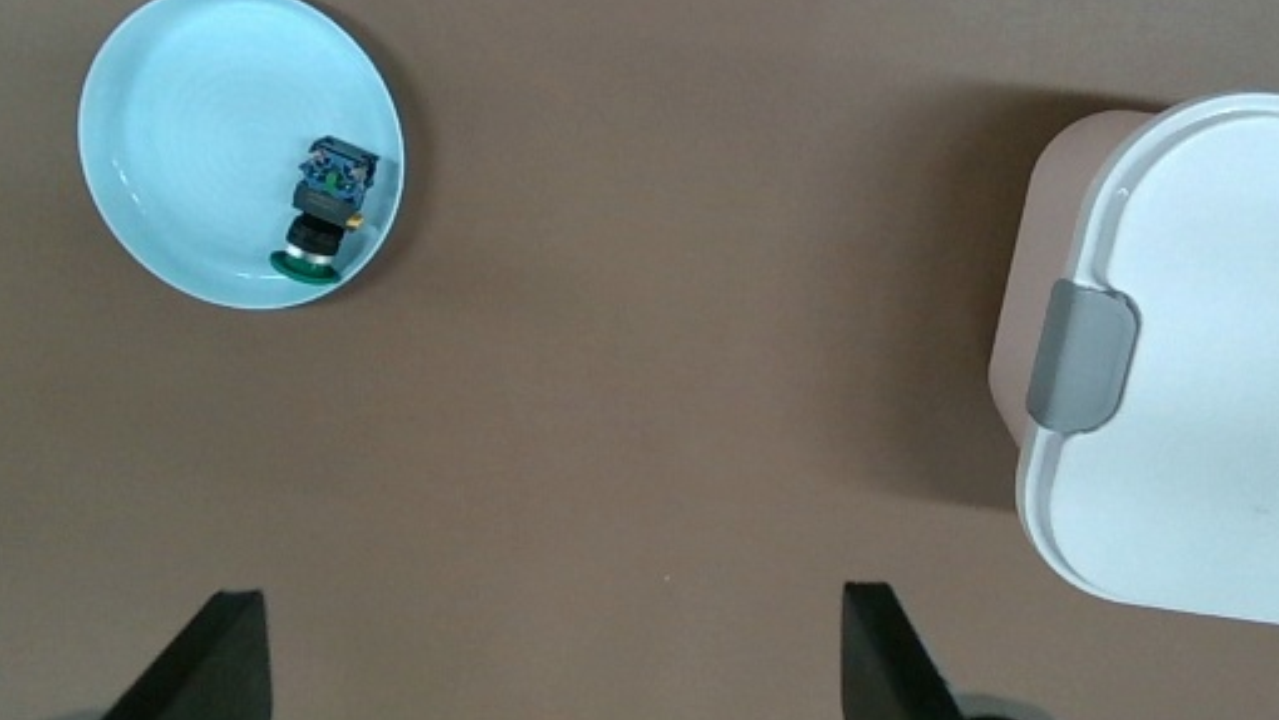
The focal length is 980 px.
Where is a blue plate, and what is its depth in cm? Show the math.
Pixel: (209, 96)
Edges: (119, 25), (360, 266)
Apparent span = sqrt((360 - 119)^2 + (266 - 25)^2) = 341 px
Physical span ≈ 18.5 cm
Depth = focal length * physical span / apparent span = 980 * 18.5 / 341 = 53.2 cm
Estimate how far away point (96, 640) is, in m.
0.651
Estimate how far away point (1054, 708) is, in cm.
63.6
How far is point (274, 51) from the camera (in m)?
0.539
